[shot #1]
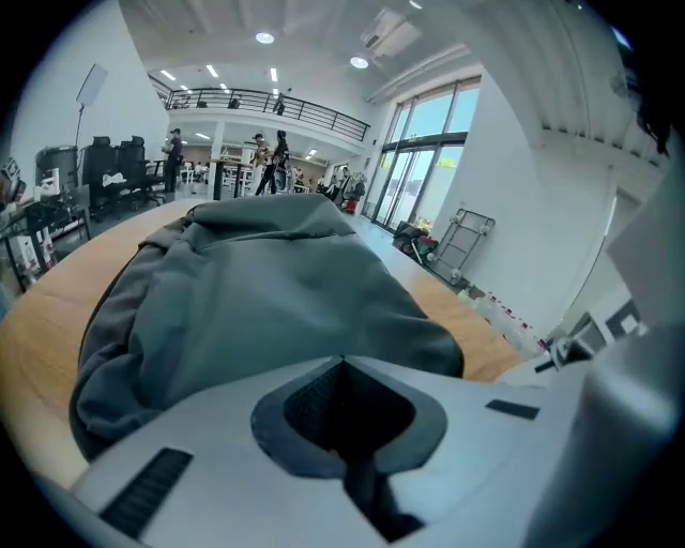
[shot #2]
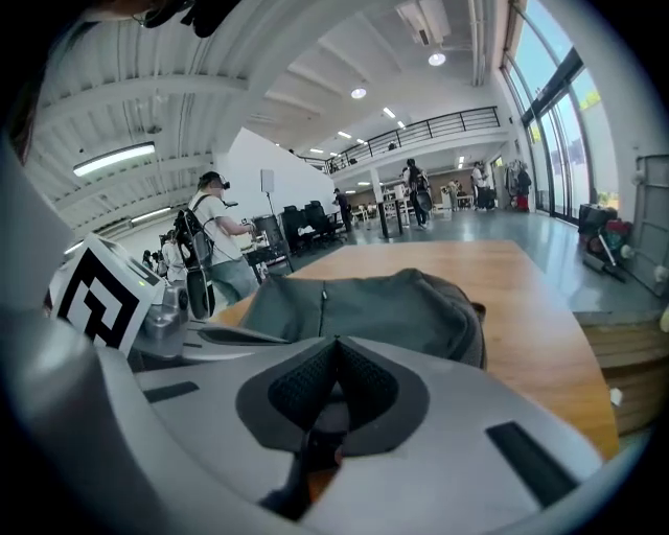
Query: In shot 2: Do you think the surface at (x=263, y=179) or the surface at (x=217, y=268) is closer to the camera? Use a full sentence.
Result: Checking the surface at (x=263, y=179) against the surface at (x=217, y=268), the one with less depth is the surface at (x=217, y=268).
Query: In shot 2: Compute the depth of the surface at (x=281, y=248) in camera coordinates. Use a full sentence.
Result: From where the picture was taken, the surface at (x=281, y=248) is about 5.8 feet away.
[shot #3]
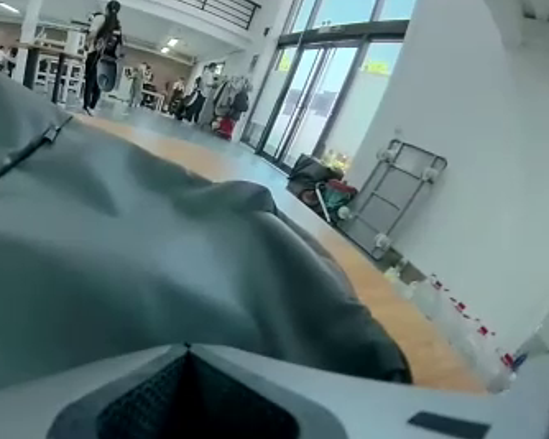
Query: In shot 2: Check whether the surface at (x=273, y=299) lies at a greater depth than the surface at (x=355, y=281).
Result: no
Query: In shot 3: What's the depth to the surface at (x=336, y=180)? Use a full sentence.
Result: The surface at (x=336, y=180) has a depth from the camera of 9.7 feet.
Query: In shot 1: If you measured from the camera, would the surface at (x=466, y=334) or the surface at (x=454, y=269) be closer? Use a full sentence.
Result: Checking the surface at (x=466, y=334) against the surface at (x=454, y=269), the one with less depth is the surface at (x=466, y=334).
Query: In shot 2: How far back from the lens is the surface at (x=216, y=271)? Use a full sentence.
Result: Seen from the camera, the surface at (x=216, y=271) lies at a depth of 3.4 feet.
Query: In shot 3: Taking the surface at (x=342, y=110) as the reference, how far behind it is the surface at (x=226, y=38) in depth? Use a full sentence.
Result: The depth offset of the surface at (x=226, y=38) relative to the surface at (x=342, y=110) is 4.6 feet.
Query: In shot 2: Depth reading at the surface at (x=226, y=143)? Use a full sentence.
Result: The camera is separated from the surface at (x=226, y=143) by 6.4 feet.
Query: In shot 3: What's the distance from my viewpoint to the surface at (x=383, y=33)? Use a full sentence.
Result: From where the picture was taken, the surface at (x=383, y=33) is about 10.4 feet away.
